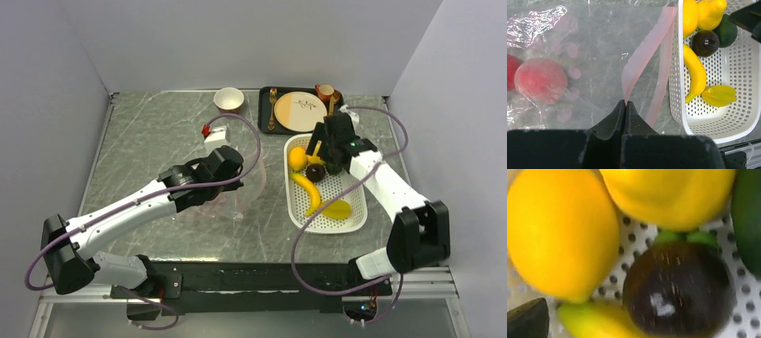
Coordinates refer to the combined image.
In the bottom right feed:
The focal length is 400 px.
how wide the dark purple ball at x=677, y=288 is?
about 63 millimetres

